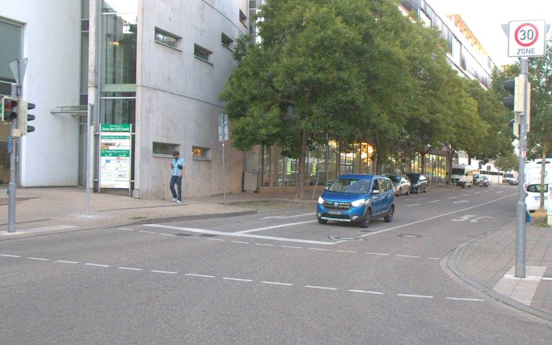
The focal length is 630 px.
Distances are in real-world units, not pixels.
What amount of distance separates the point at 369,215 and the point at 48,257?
11.5 metres

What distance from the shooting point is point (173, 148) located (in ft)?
88.1

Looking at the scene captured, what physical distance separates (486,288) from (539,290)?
0.76m

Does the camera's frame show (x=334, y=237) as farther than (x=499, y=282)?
Yes

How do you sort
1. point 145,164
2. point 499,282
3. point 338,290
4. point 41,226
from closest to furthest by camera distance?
1. point 338,290
2. point 499,282
3. point 41,226
4. point 145,164

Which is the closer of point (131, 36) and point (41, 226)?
point (41, 226)

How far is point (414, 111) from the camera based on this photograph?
3845cm

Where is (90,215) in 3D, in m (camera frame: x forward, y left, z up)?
(19.00, 5.60, -1.23)

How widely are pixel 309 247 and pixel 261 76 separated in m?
14.5

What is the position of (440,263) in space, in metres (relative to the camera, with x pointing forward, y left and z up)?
(13.01, -3.45, -1.81)

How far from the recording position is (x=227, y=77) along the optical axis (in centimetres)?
3163

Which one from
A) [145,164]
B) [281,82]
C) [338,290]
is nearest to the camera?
[338,290]

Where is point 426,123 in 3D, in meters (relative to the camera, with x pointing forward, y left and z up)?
(37.89, -9.17, 2.84)

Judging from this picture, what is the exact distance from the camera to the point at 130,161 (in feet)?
80.0

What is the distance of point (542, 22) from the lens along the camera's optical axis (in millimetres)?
10311

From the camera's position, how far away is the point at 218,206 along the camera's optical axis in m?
25.4

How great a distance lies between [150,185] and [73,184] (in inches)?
209

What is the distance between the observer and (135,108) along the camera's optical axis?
1132 inches

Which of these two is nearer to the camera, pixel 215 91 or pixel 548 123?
pixel 548 123

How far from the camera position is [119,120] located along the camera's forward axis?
88.6 feet

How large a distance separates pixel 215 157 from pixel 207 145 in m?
1.16

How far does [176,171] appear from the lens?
24.7 meters

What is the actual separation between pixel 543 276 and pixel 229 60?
23.6m
